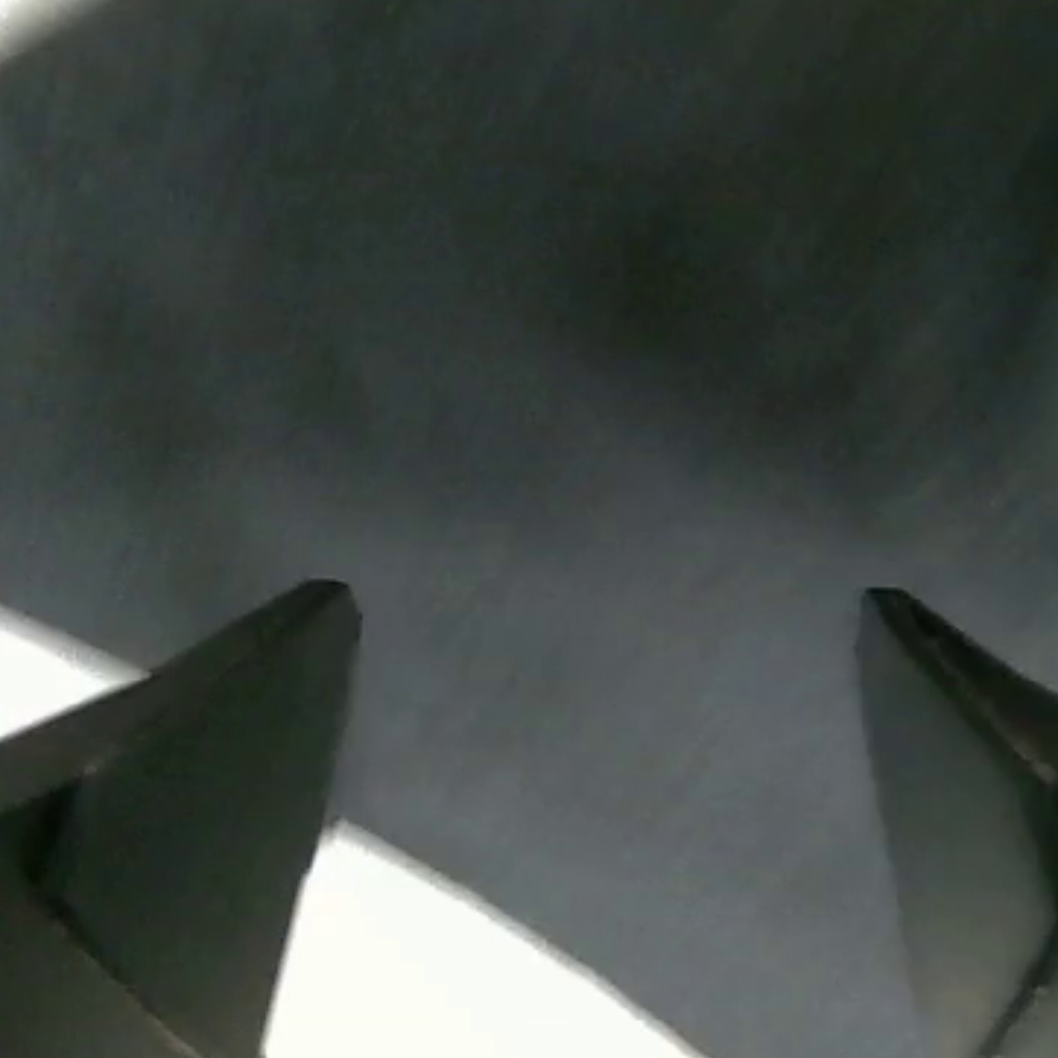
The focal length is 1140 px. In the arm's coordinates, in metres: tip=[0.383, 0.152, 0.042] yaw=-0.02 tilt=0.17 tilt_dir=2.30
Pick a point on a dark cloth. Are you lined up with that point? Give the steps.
Dark cloth: pixel (694, 208)
Going straight down, the gripper lands at: (634, 460)
Gap right in the image ≈ 0.008 m
Gap up in the image ≈ 0.043 m
Image right, in the arm's axes = (cos(yaw), sin(yaw)) = (cos(-0.02), sin(-0.02)) = (1.000, -0.020)
Image up, in the arm's axes = (-sin(yaw), cos(yaw)) = (0.020, 1.000)
Move = gap right × image right + gap up × image up = 0.008 × (1.000, -0.020) + 0.043 × (0.020, 1.000) = (0.009, 0.043) m
Target = tip + move = (0.383, 0.152) + (0.009, 0.043) = (0.392, 0.195) m
Length of the move = √(0.009² + 0.043²) = 0.044 m
Lined up (within 0.02 m)? 0.044 ≥ 0.02, so no
